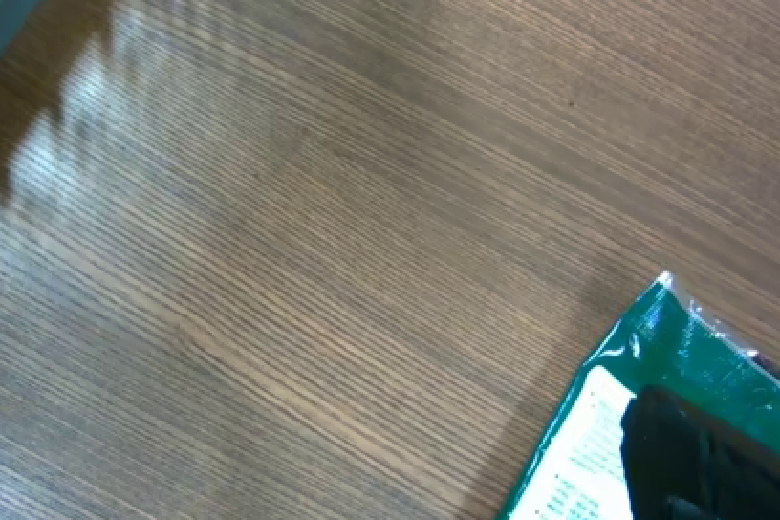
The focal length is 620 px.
Exercise: find the lateral displacement from the fingertips to the green packet.
Right: 0.150 m.
What is the depth gap between the gripper fingertips and the green packet, along the approach direction only?
0.128 m.
